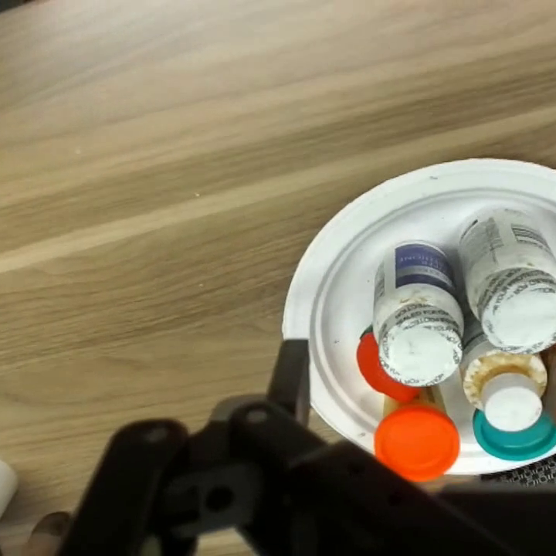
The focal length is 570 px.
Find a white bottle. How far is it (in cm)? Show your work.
Pixel: (416, 307)
Opposite edges: (374, 314), (461, 314)
Apparent span = 461 − 374 = 87 px
Real span ≈ 4.2 cm
Distance = focal length × real span ÷ apparent span = 570 × 4.2 ÷ 87 = 27.5 cm
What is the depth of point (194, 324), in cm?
36.9
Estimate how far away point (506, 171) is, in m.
0.29
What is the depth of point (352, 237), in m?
0.31
